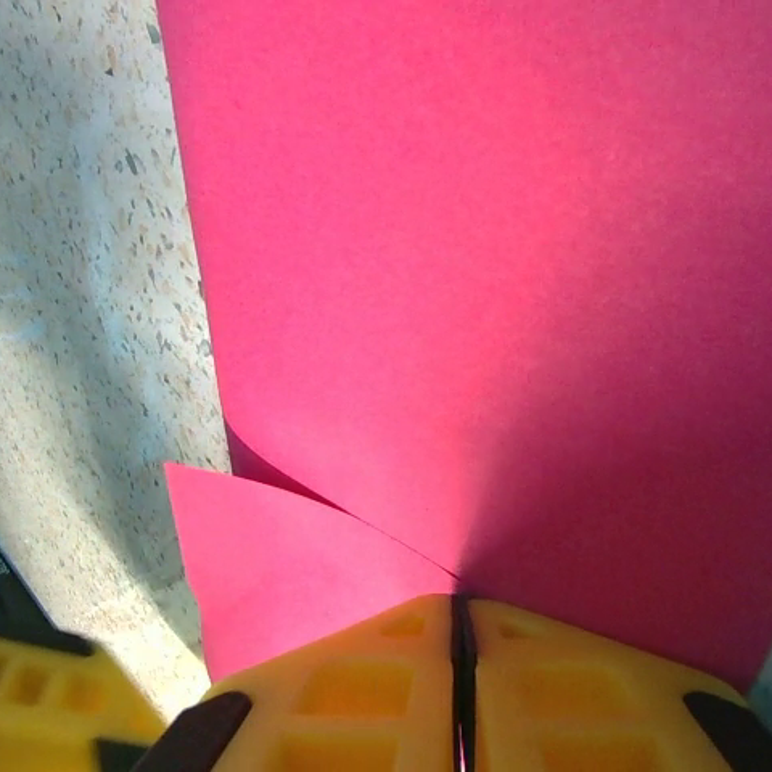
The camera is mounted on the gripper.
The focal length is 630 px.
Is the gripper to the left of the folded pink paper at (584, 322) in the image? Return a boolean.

true

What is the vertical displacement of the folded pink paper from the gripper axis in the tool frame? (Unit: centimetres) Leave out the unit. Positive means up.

5.0

